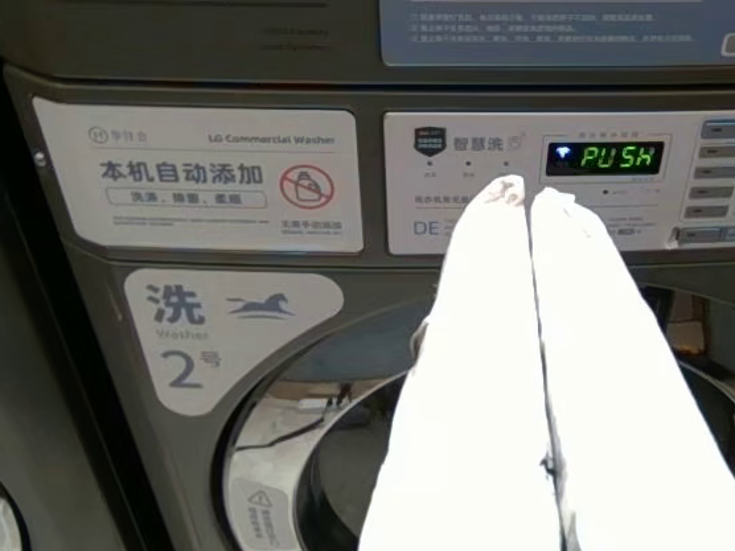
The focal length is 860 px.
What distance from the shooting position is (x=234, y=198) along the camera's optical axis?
0.539 meters

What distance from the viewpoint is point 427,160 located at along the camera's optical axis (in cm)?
51.1

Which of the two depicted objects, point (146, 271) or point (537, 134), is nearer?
point (537, 134)

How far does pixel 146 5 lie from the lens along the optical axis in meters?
0.459

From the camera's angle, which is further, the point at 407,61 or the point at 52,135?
the point at 52,135

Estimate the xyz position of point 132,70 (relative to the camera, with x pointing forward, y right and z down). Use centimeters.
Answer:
(48.6, -12.7, -11.2)

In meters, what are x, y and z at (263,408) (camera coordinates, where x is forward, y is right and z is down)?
(0.684, -0.079, 0.103)

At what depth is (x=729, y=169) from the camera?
1.669 feet

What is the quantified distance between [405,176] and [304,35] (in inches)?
4.12

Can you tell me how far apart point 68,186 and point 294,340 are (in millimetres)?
178

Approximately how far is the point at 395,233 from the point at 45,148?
216 millimetres

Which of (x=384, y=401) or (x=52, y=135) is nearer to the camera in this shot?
(x=52, y=135)

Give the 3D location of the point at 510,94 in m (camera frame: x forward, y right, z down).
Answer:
(0.481, 0.081, -0.102)

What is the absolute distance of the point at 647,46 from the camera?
455 millimetres

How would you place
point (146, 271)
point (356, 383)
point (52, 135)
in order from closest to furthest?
point (52, 135), point (146, 271), point (356, 383)

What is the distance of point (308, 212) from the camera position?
0.542 meters

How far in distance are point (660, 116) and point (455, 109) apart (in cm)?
11.9

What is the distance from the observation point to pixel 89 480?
802 mm

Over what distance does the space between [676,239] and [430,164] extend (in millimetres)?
171

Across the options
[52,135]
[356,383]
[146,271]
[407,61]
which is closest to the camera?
[407,61]

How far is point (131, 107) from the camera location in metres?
0.503

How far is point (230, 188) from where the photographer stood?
534mm

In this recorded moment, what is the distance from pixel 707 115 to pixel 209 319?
351mm
